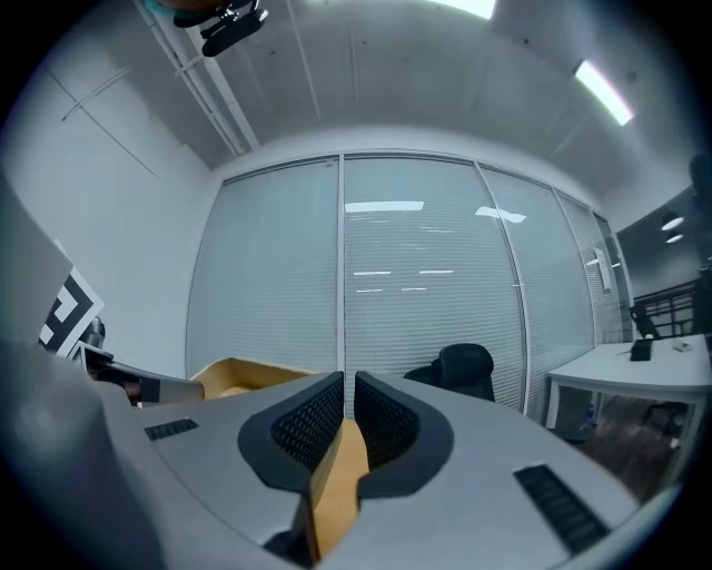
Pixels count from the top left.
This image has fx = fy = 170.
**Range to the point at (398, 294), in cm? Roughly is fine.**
It's about 81 centimetres away.

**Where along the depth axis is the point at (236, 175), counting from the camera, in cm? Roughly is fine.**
Around 108 centimetres.

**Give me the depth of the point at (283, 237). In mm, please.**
About 921 millimetres.

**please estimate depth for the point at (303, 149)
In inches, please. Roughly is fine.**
It's 43 inches away.

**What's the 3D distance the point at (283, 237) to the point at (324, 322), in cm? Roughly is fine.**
Straight line: 55 centimetres.

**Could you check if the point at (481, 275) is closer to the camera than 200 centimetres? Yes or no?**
Yes

